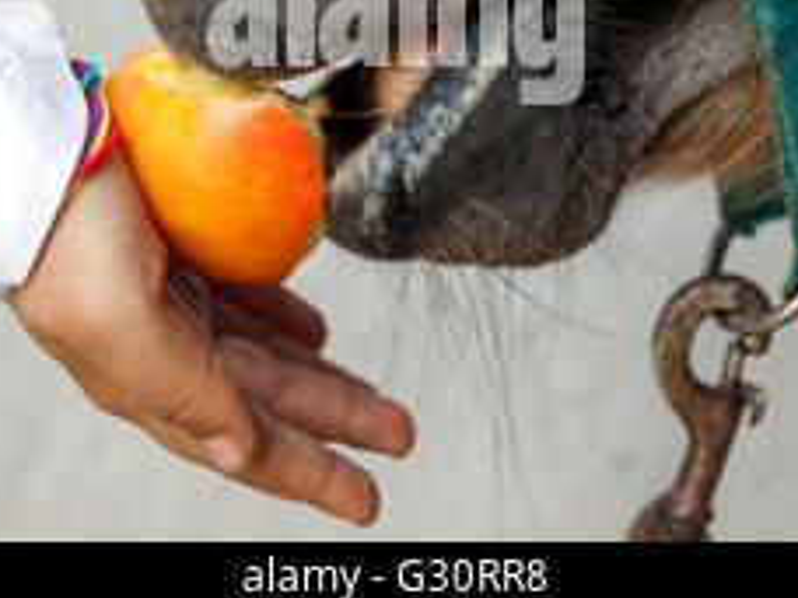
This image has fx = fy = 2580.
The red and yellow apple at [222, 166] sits 598mm from the camera.
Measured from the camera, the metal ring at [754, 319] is 699mm away.
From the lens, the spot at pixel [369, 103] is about 634mm away.
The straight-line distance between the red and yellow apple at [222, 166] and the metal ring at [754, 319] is 177mm.
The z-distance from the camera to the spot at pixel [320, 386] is 652mm.
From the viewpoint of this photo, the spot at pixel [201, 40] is 592mm away.
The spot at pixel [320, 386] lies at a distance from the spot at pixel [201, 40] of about 109mm.
